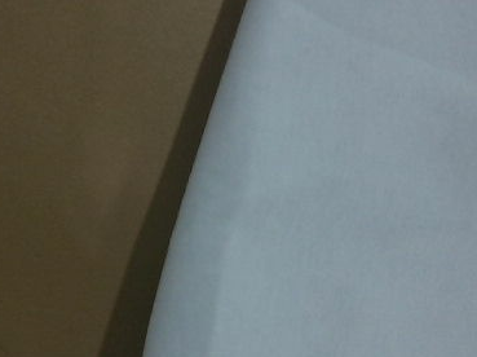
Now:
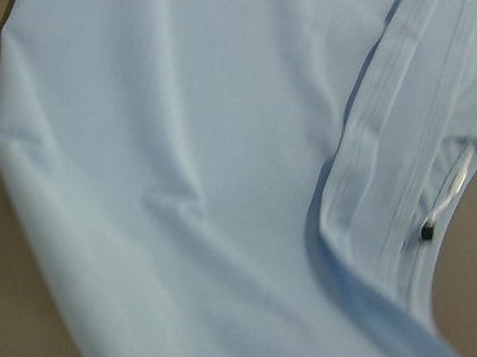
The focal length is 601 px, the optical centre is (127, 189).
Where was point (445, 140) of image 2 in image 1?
out of view
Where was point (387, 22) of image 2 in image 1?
out of view
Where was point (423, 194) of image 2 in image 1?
out of view
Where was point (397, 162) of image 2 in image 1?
out of view
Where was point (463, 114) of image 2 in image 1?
out of view
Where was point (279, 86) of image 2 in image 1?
out of view
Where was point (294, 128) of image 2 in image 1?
out of view
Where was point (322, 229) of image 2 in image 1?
out of view
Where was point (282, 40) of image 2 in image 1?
out of view
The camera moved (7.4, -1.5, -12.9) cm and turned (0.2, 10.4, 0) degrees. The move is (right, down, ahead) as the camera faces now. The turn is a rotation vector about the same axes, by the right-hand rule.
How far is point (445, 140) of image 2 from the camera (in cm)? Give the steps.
Match in image 1: out of view, so can't triangulate
Depth by eye ≈ 43.7 cm
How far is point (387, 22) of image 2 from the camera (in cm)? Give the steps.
Match in image 1: out of view, so can't triangulate
Depth by eye ≈ 39.5 cm
